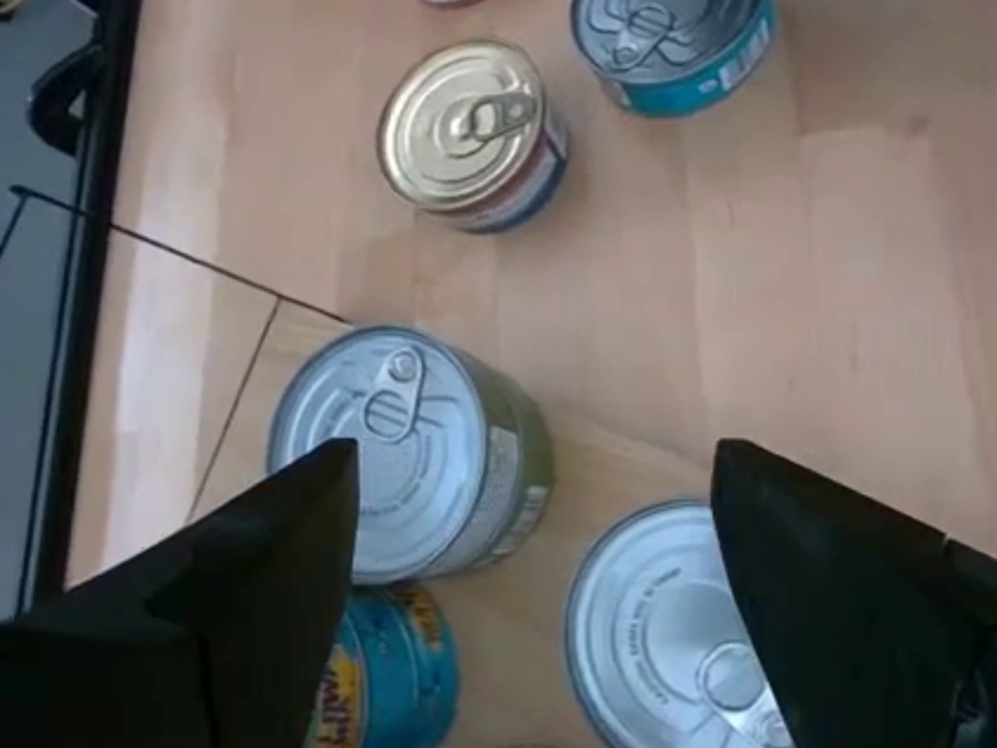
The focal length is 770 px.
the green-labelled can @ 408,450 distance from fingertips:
14.7 centimeters
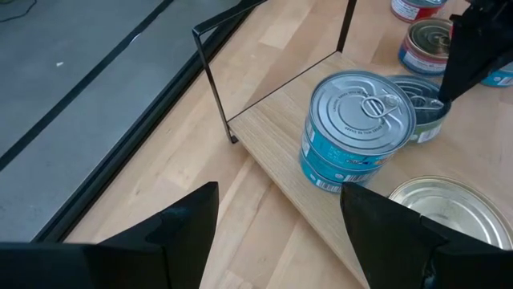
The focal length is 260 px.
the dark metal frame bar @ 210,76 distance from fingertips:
18.4 centimeters
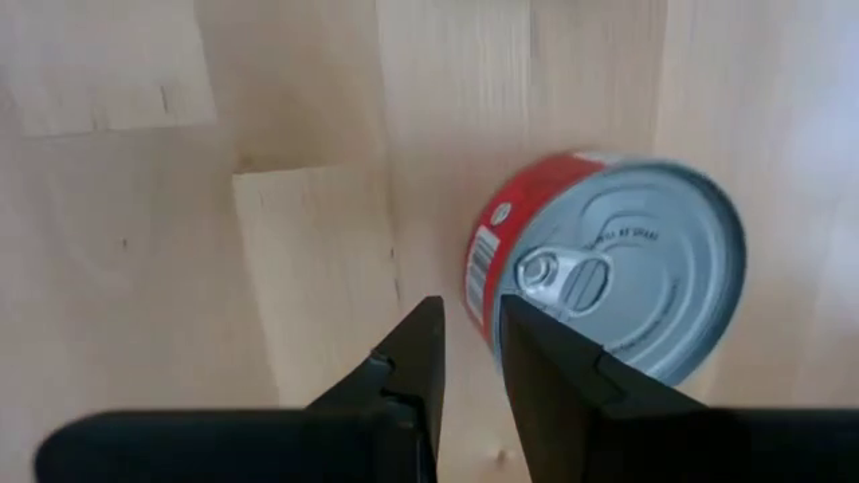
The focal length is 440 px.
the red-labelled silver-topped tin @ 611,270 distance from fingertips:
5.1 centimeters
